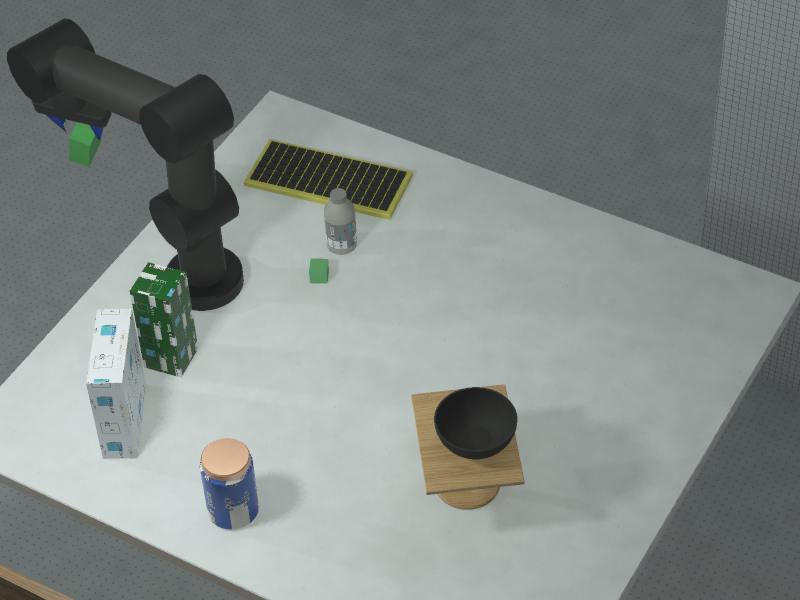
[request] At what distance from the camera does point (277, 166) appear, in metres? No need to be exact.
[reply] Depth: 3.9 m.
[request] In this photo, does the jar located at (229, 483) lie less than 1.6 m from the point the shot was taken from? True or false?
[reply] false
[request] Say the depth of the box located at (116, 383). Report lengths in metres. No need to be exact.
[reply] 3.3 m.
[request] Please tell me the depth of point (272, 415) as seen from the camera. Report lengths in metres. No need to be exact.
[reply] It's about 3.5 m away.
